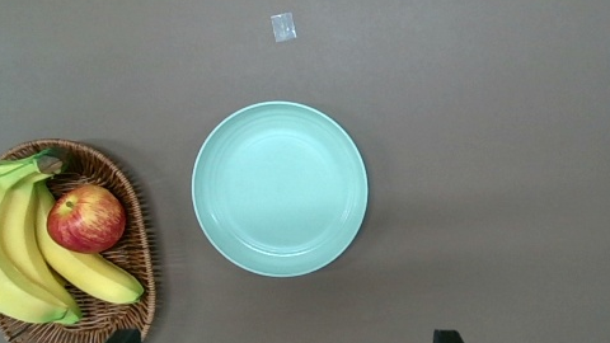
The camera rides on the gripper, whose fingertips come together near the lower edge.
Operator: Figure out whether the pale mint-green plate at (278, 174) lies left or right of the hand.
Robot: left
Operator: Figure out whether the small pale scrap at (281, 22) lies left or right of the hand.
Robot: left
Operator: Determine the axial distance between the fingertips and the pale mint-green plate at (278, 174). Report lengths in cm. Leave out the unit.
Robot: 40
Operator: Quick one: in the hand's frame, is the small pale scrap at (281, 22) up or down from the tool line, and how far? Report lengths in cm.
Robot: 18 up
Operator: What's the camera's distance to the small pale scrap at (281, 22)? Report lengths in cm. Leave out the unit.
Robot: 55
